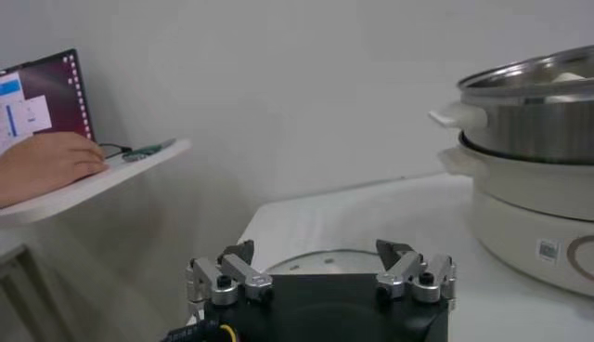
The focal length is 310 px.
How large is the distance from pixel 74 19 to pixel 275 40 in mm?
498

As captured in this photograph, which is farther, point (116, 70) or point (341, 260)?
point (116, 70)

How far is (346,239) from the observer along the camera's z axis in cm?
52.1

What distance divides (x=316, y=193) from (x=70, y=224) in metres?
0.78

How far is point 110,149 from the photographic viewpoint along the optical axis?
780mm

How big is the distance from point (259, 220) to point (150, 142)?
0.36m

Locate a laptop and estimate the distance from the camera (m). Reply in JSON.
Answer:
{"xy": [37, 102], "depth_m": 0.750}

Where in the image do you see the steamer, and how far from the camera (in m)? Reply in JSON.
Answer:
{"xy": [529, 111], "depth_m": 0.276}

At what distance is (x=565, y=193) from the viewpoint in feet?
0.91

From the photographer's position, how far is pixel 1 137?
0.79 metres

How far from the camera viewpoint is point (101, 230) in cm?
91.5

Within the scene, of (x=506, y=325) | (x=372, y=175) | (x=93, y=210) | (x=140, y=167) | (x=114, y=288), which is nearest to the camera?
(x=506, y=325)

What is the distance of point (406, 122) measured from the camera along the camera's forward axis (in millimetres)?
667

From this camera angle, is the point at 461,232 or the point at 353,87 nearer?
the point at 461,232

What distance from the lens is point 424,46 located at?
2.011 feet

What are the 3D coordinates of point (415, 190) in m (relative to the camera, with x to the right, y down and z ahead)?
(0.241, 0.036, 0.636)

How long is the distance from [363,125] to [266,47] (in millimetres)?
274

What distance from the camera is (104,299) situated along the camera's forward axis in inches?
39.67

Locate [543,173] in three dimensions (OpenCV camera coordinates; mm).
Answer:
(230, -1, 285)
